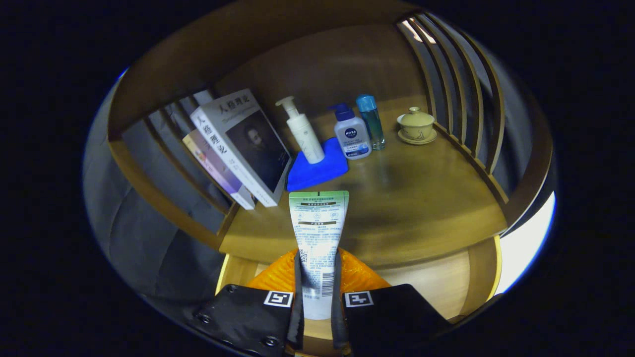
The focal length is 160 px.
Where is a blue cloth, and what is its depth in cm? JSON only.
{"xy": [307, 174], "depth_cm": 31.8}
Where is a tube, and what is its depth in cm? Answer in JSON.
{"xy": [318, 208], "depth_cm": 13.3}
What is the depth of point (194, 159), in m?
0.267
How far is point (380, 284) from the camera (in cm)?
7.4
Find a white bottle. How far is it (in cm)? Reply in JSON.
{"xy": [351, 133], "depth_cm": 28.1}
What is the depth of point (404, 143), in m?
0.310
